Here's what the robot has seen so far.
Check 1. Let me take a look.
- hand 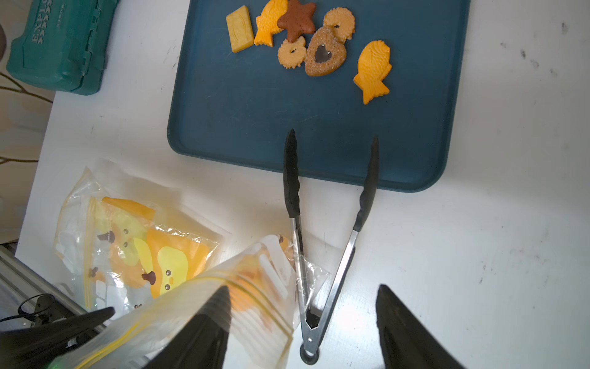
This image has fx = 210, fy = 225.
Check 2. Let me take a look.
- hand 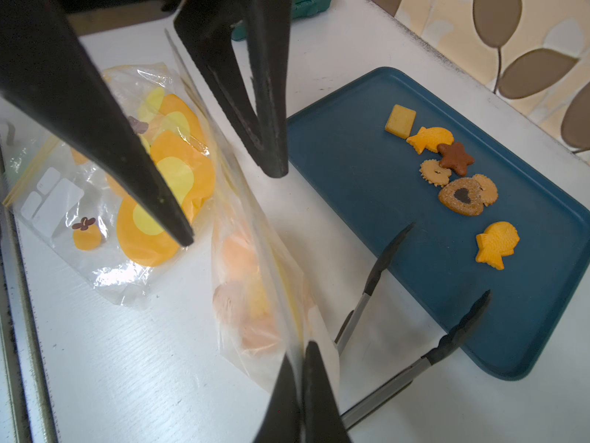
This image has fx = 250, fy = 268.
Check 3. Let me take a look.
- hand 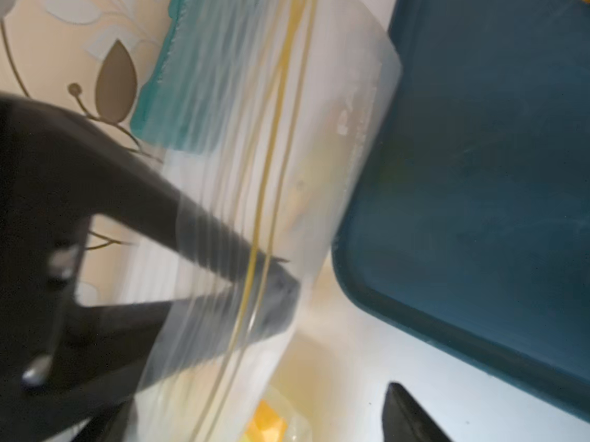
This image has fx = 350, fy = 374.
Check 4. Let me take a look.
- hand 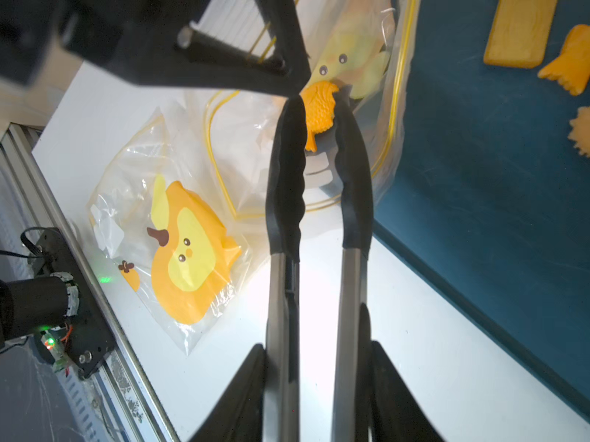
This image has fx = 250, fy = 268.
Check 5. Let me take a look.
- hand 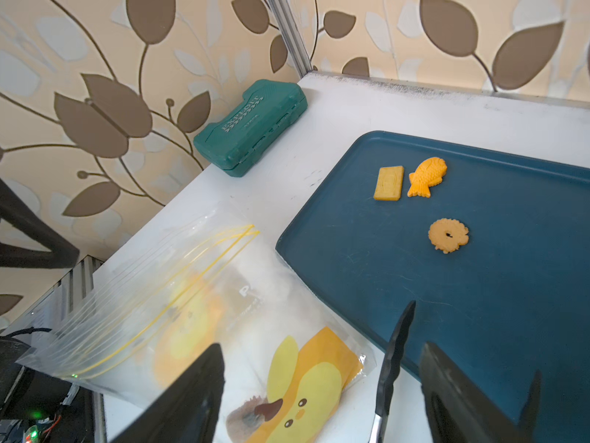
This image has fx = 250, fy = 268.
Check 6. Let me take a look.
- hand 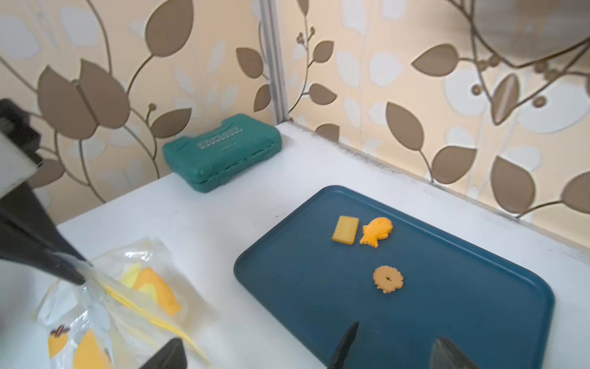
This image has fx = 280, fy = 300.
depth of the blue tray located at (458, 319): 33 centimeters
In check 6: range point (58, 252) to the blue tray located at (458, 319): 41 centimeters
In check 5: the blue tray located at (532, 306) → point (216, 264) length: 41 centimeters
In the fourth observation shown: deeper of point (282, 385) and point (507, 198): Point (507, 198)
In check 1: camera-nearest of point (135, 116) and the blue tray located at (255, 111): The blue tray located at (255, 111)
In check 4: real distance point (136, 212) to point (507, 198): 33 centimeters
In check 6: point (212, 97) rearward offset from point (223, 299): 39 centimeters
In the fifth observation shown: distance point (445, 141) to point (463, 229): 15 centimeters
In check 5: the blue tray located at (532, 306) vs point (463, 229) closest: The blue tray located at (532, 306)
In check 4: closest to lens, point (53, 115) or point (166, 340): Point (166, 340)
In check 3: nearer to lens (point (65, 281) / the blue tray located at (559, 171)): Point (65, 281)
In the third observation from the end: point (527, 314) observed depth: 17 centimeters
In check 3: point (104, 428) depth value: 7 centimeters
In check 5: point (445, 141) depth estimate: 35 centimeters
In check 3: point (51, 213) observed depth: 6 centimeters
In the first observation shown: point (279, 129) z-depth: 27 centimeters
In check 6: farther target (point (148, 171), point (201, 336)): Point (148, 171)
